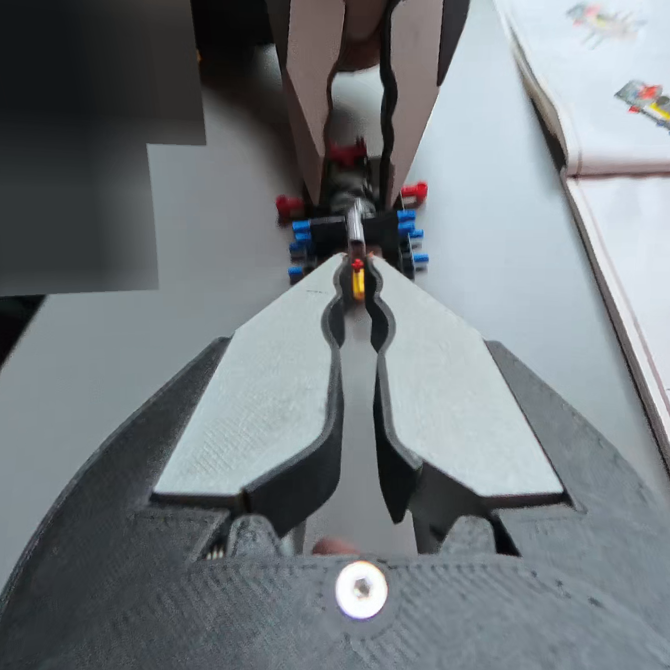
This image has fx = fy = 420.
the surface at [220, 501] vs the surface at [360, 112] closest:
the surface at [220, 501]
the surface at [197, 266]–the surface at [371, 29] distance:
159 millimeters
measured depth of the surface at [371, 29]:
214 millimeters
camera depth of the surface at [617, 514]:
62 millimeters
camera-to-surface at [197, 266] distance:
234 millimeters
